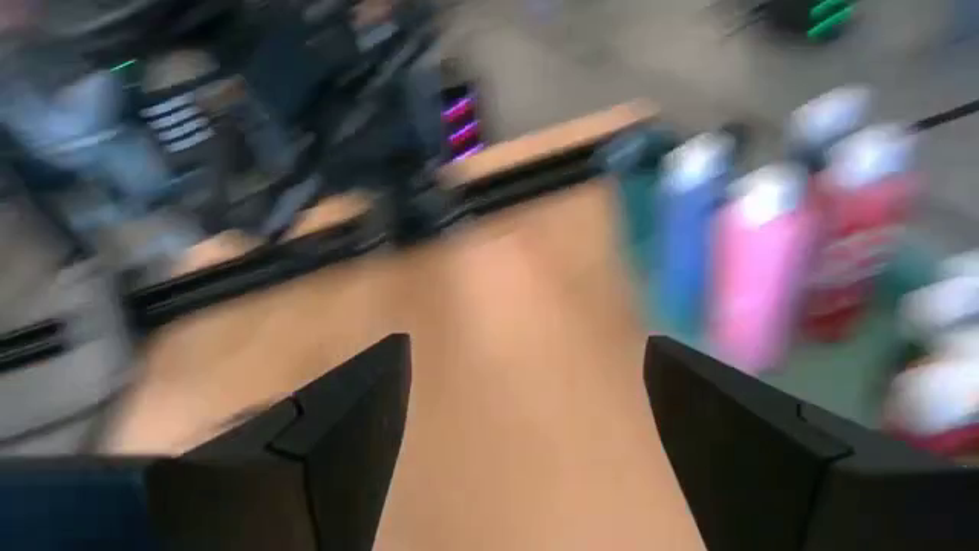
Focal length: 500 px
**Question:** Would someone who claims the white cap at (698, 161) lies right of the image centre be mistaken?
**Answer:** no

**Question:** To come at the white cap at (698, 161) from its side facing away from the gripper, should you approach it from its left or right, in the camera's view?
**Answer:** right

